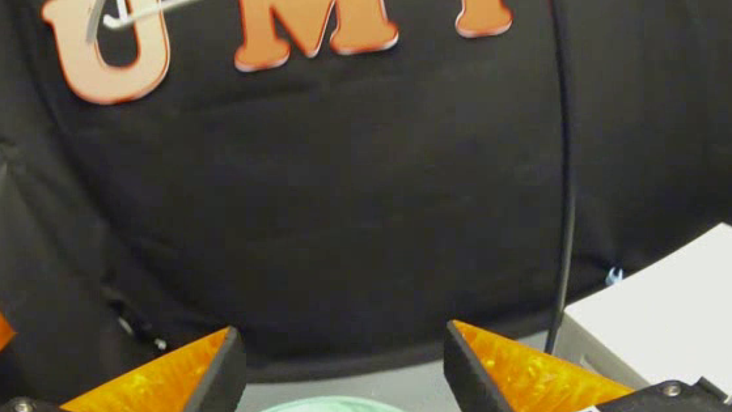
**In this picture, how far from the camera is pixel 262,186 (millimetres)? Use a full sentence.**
Looking through the camera, pixel 262,186 is about 924mm away.

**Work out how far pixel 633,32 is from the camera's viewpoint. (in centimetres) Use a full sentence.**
The camera is separated from pixel 633,32 by 101.3cm.

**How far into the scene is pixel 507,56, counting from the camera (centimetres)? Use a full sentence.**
The camera is separated from pixel 507,56 by 91.3cm.

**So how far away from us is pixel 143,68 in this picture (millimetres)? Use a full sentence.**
Measured from the camera, pixel 143,68 is 784mm away.

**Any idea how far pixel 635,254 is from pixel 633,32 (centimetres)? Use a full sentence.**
The real-world distance between pixel 635,254 and pixel 633,32 is approximately 82.7cm.

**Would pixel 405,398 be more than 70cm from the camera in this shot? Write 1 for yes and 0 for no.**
1

